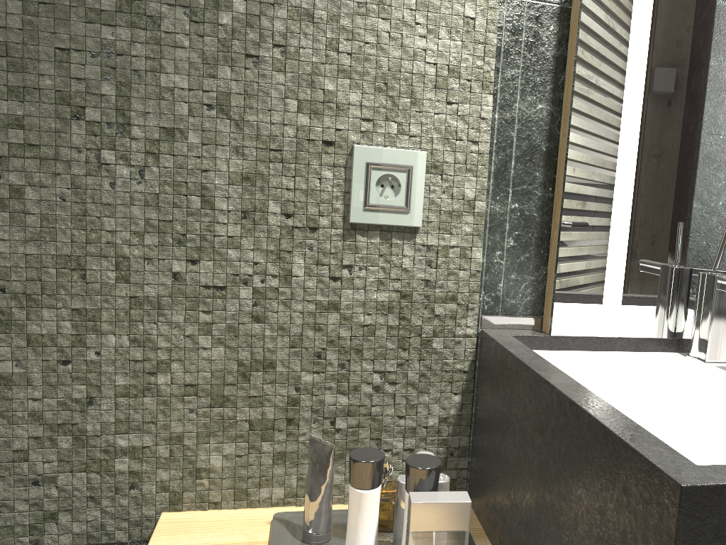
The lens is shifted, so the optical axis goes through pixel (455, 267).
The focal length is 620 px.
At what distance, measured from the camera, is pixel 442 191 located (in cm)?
108

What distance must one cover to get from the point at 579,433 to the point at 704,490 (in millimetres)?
198

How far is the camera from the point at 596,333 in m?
1.13

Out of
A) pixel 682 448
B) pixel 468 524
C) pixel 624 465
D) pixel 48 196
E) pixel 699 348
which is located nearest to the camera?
pixel 624 465

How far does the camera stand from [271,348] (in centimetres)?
103

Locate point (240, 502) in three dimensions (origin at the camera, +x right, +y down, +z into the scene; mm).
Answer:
(-367, 398, 1054)

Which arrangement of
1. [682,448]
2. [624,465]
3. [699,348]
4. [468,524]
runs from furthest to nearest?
1. [699,348]
2. [682,448]
3. [468,524]
4. [624,465]

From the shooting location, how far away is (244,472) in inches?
41.3

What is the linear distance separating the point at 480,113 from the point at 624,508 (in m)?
0.69

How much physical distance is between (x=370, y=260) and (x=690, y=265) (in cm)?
59

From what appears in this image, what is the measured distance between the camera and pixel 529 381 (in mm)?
875

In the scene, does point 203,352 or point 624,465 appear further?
point 203,352

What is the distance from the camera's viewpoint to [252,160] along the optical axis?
3.26 ft

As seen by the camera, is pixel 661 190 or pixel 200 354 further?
pixel 661 190

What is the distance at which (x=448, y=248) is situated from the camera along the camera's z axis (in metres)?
1.09

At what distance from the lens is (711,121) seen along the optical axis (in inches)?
44.6

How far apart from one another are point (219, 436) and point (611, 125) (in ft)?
2.80

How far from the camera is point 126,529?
101 cm

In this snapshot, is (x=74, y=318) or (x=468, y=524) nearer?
(x=468, y=524)

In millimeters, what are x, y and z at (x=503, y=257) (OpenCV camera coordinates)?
(85, -19, 1117)

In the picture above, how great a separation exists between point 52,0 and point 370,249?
59 centimetres

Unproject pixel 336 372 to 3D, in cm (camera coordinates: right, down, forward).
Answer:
(-21, 18, 106)

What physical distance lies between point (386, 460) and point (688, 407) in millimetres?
6306
